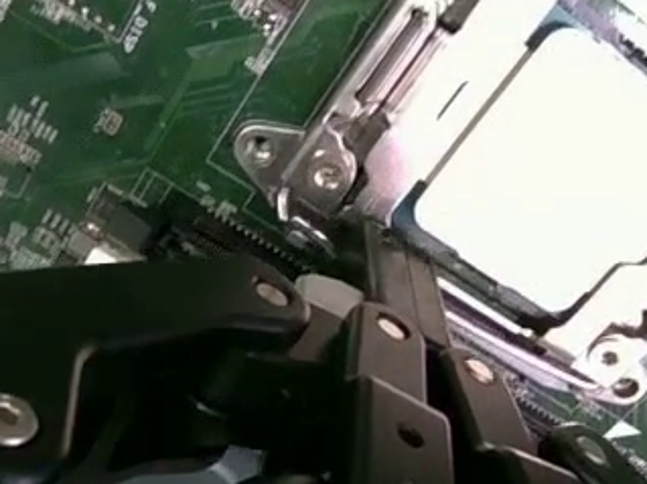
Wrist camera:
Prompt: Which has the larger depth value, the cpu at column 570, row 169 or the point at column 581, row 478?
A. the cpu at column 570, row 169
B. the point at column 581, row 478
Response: A

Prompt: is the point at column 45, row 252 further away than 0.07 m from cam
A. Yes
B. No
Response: A

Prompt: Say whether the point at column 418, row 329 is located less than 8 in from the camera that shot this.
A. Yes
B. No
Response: A

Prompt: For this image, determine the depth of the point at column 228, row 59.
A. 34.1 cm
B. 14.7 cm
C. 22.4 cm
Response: B

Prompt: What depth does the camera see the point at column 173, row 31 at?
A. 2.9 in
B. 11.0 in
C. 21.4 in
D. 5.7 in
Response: D

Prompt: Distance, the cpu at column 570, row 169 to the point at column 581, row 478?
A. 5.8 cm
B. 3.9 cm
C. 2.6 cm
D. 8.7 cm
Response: A

